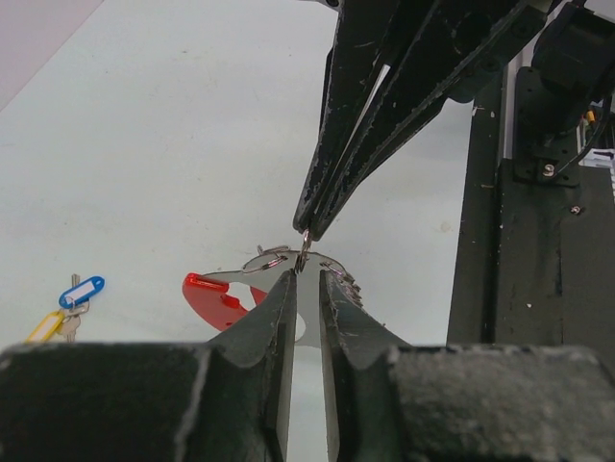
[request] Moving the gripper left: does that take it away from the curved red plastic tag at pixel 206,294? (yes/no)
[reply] No.
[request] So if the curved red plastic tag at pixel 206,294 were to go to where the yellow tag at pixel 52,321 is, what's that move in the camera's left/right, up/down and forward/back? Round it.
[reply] 9 inches left, then 3 inches down, then 8 inches forward.
